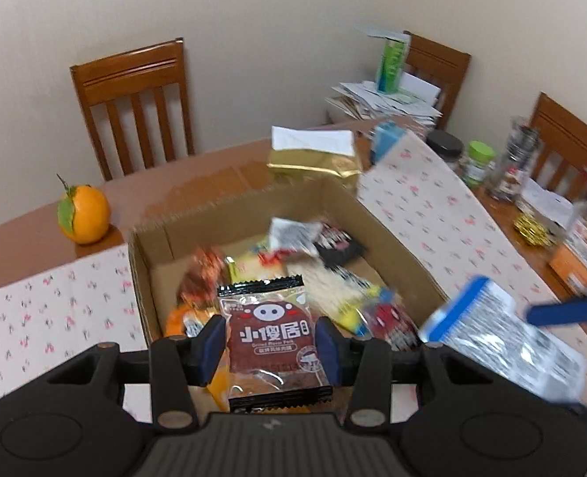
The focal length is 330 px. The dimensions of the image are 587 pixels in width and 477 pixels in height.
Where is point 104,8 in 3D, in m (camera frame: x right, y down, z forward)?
(-0.581, -0.737, 0.716)

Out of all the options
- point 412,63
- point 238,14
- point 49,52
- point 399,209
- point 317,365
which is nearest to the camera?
point 317,365

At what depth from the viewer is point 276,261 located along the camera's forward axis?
336mm

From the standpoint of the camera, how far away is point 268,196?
0.388 m

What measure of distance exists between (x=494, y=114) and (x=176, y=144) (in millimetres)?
1237

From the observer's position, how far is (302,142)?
490 millimetres

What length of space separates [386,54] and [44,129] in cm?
126.3

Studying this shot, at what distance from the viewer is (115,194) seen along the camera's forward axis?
485 mm

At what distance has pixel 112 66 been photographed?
820 millimetres

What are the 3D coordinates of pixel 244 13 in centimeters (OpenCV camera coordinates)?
(-15.9, -80.3, 96.0)

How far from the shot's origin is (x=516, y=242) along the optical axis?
0.444 meters

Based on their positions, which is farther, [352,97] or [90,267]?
[352,97]

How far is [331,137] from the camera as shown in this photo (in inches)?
19.99

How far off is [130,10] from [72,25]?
0.640 ft

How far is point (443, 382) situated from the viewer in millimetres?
73

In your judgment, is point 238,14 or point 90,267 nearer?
point 90,267

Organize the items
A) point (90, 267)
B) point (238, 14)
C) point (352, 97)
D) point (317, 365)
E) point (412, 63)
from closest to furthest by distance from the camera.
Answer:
point (317, 365)
point (90, 267)
point (238, 14)
point (352, 97)
point (412, 63)

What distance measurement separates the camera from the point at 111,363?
7.7cm

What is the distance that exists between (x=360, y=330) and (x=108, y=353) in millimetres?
248

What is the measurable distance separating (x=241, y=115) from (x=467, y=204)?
1.008m

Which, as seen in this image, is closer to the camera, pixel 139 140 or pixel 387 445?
pixel 387 445

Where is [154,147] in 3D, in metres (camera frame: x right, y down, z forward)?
(-0.501, -0.334, 1.086)

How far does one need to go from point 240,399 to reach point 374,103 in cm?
114.3
